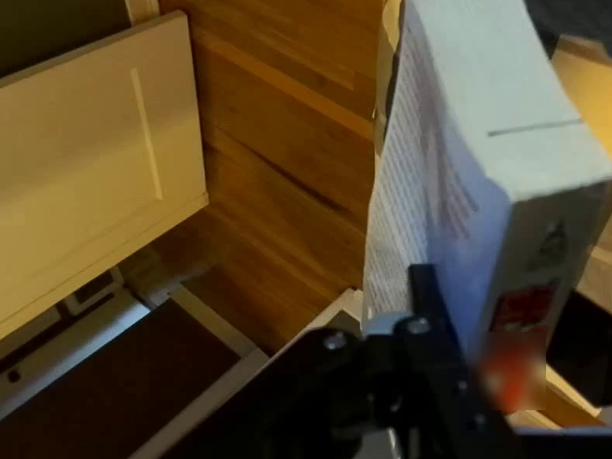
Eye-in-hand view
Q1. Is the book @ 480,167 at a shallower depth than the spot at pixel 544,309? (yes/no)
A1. yes

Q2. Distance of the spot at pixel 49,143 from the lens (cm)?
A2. roughly 182.6cm

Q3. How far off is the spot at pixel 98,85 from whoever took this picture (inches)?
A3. roughly 71.5in

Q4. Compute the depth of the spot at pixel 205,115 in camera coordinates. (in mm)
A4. roughly 2219mm

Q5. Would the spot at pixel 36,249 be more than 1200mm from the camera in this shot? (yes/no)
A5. yes

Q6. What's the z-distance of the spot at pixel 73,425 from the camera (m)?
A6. roughly 3.468m

